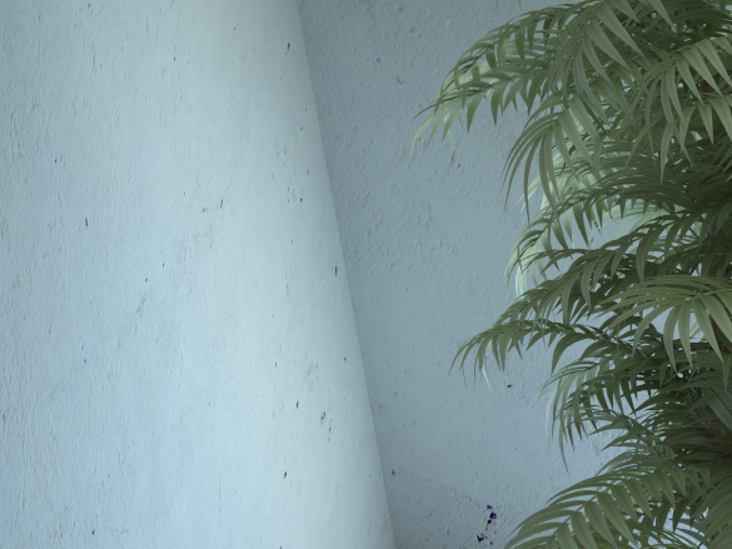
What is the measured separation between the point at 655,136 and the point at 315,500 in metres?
1.76

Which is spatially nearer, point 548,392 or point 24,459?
point 24,459

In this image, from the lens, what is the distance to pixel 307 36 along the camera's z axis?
2.51m

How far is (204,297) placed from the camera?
2.16 metres

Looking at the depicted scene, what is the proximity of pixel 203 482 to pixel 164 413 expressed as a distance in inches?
9.1

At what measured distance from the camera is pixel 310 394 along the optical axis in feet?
8.88

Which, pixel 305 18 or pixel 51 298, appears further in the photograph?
pixel 305 18

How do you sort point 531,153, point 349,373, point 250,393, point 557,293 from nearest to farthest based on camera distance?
point 531,153, point 557,293, point 250,393, point 349,373

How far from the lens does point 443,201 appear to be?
265 centimetres

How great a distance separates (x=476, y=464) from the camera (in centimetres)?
312

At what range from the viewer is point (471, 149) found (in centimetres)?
254

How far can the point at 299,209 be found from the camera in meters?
2.57

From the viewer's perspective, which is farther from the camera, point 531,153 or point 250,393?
point 250,393

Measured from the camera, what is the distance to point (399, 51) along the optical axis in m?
2.46

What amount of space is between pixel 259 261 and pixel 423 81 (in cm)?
55

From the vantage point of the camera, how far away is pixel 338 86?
2.56 meters

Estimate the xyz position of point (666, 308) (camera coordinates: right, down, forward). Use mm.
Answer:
(308, 35, 1138)

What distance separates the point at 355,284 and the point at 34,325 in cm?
131

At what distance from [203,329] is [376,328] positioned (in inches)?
33.7

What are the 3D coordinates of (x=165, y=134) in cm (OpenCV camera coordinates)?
(-36, -25, 198)

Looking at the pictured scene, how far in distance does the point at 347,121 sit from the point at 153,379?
89cm

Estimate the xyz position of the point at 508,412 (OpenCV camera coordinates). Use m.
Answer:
(0.38, 0.37, 2.97)

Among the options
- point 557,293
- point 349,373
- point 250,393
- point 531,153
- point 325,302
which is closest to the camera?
point 531,153
